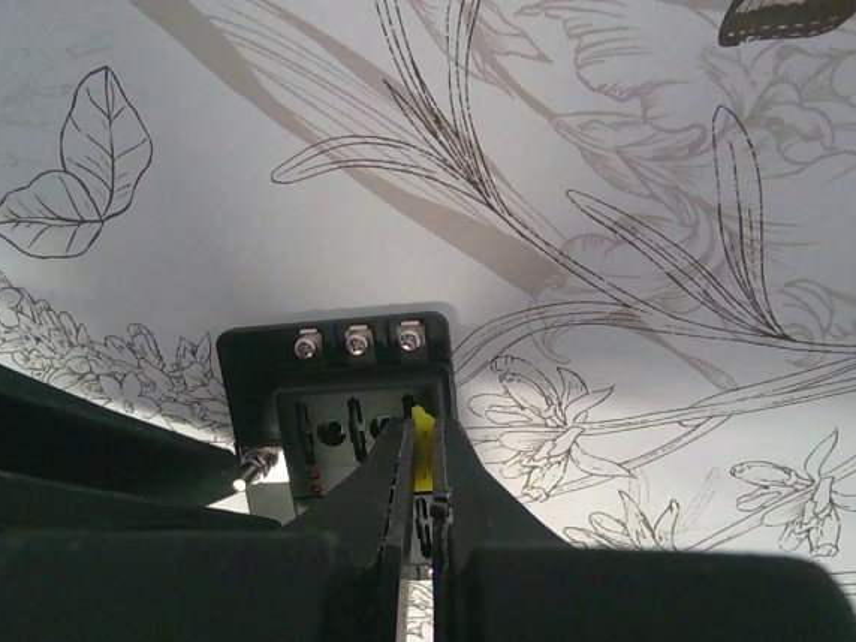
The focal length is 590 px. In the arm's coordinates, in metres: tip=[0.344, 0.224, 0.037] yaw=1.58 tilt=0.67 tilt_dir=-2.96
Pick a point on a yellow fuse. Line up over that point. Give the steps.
Yellow fuse: pixel (422, 419)
Going straight down, the gripper lands at: (424, 400)
Error right in the picture ~ 0.004 m
Error up in the picture ~ 0.004 m
Picture right, in the arm's axes = (cos(yaw), sin(yaw)) = (cos(1.58), sin(1.58)) = (-0.009, 1.000)
Picture up, in the arm's axes = (-sin(yaw), cos(yaw)) = (-1.000, -0.009)
Move = error right * picture right + error up * picture up = 0.004 * (-0.009, 1.000) + 0.004 * (-1.000, -0.009) = (-0.004, 0.004) m
Goal = tip + move = (0.344, 0.224) + (-0.004, 0.004) = (0.340, 0.228) m
Length of the move = sqrt((-0.004)**2 + 0.004**2) = 0.006 m
Already lined up (within 0.02 m)? 0.006 < 0.02, so yes
